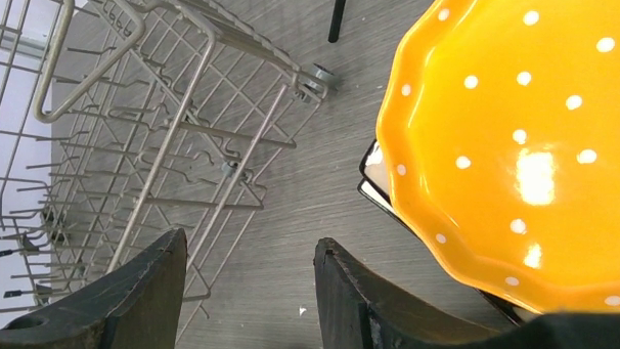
Distance from the claw tips to the orange plate at 533,119 is estimated at 17.9 cm.
